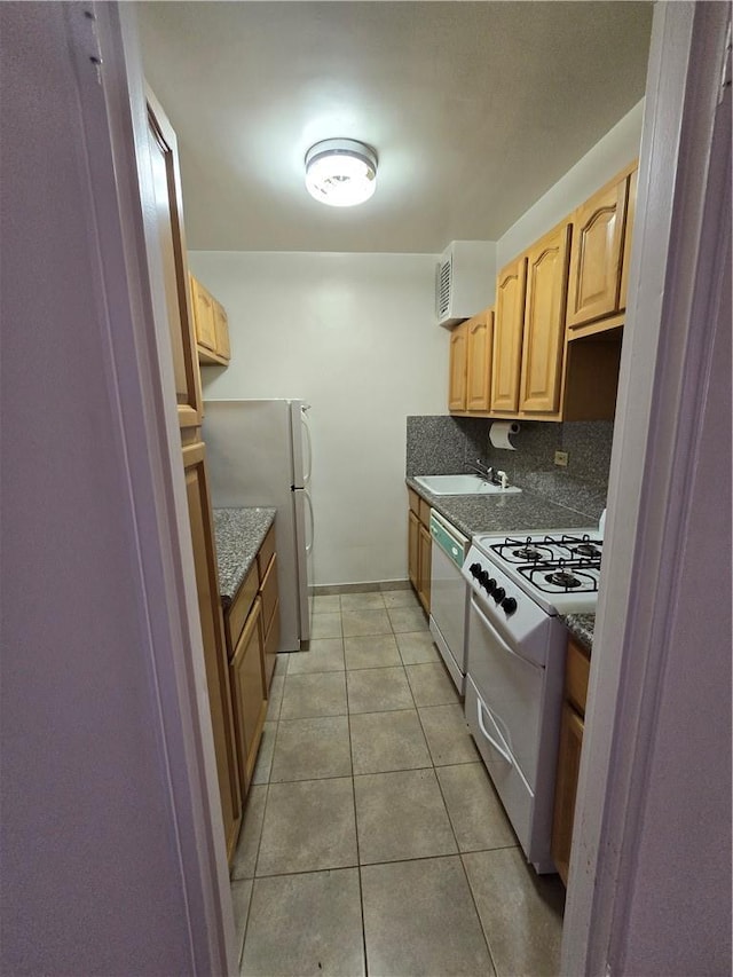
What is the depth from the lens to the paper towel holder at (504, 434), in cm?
250.4
